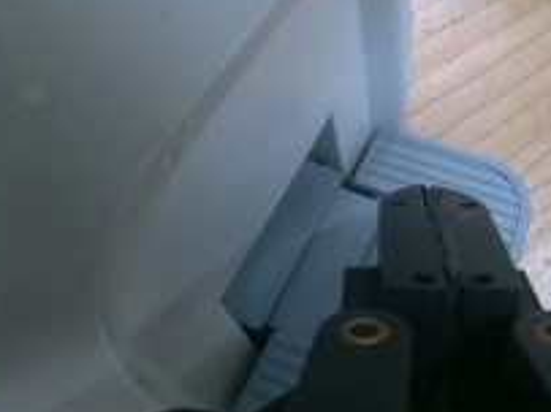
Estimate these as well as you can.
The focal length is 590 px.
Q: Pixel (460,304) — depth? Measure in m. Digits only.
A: 0.073
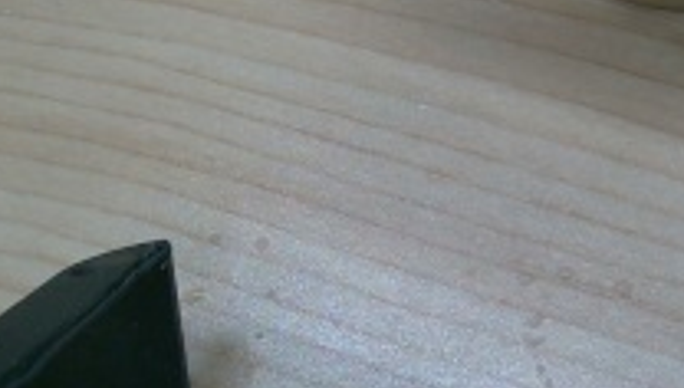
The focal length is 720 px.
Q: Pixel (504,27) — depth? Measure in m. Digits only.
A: 0.124
